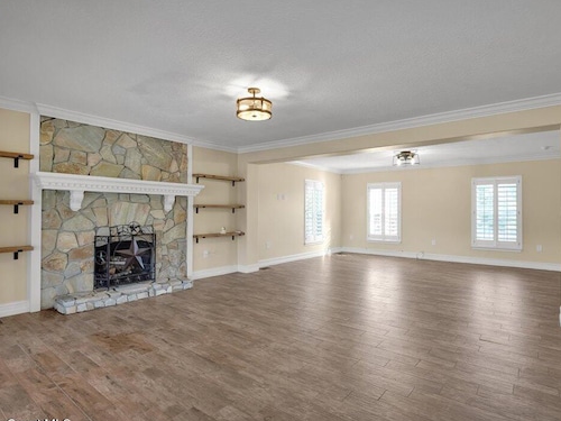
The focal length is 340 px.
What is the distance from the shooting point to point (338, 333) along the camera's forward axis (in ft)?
11.6

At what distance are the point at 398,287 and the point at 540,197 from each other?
4382 millimetres

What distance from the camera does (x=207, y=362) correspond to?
289cm

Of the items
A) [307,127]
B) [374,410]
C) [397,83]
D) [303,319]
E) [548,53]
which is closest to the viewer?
[374,410]

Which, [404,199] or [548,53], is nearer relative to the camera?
[548,53]

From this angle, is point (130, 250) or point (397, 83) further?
point (130, 250)

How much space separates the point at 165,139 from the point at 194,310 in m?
2.93

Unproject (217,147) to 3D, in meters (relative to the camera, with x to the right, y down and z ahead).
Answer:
(-1.24, -1.23, 6.55)

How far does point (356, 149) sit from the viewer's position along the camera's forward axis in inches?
209

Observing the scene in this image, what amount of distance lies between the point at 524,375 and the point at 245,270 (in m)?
4.99

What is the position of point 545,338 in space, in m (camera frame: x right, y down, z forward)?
(2.69, 1.29, 3.45)

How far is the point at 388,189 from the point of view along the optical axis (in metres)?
9.52

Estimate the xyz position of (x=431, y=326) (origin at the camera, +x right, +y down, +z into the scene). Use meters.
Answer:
(1.68, 1.29, 3.80)

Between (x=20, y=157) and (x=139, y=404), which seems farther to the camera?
(x=20, y=157)

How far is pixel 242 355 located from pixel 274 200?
5.05 metres

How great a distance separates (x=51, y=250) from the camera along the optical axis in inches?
172

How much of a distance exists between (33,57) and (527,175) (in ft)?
29.3

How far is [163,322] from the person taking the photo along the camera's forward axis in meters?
3.88

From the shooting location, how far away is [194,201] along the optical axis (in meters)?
6.26

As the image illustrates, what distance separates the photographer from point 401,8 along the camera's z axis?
2.12 m

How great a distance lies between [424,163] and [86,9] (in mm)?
8189

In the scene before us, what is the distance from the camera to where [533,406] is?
2.25 metres

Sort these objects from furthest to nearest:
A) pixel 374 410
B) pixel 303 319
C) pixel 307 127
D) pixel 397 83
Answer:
pixel 307 127, pixel 303 319, pixel 397 83, pixel 374 410
